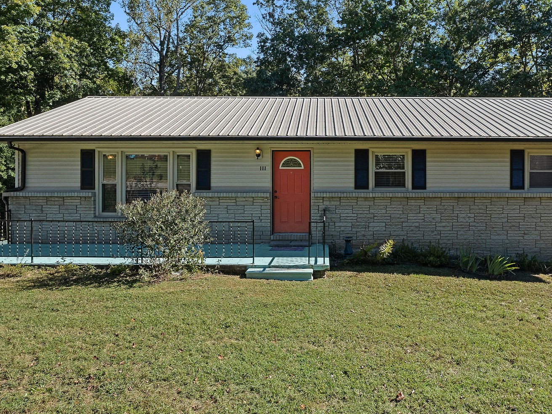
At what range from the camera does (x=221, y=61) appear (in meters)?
25.3

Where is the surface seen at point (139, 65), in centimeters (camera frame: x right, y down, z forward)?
(-873, -937, 2634)

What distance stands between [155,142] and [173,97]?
4109 mm

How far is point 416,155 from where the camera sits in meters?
9.31

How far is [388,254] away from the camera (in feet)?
28.2

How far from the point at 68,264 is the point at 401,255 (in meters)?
7.25

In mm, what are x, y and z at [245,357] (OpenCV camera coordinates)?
(-313, 1710, 4543)

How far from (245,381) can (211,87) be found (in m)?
24.6

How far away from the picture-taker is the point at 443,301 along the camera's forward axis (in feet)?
20.2

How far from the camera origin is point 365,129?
9.59m

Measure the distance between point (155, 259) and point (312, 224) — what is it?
3.77 m

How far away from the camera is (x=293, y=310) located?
5955 millimetres

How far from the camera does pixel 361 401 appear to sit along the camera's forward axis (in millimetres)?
3575

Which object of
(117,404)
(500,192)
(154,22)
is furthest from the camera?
(154,22)

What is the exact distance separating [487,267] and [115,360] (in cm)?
724

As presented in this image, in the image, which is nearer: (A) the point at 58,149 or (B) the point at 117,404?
(B) the point at 117,404

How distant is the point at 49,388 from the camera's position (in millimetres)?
4172

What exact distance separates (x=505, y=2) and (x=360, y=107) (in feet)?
45.5

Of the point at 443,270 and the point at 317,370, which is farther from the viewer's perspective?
the point at 443,270

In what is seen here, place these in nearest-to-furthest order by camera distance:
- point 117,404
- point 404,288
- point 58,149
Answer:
point 117,404 → point 404,288 → point 58,149

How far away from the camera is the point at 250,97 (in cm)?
1341

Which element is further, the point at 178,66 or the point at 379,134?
the point at 178,66

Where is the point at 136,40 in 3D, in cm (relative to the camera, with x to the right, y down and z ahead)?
(-851, -1051, 2514)
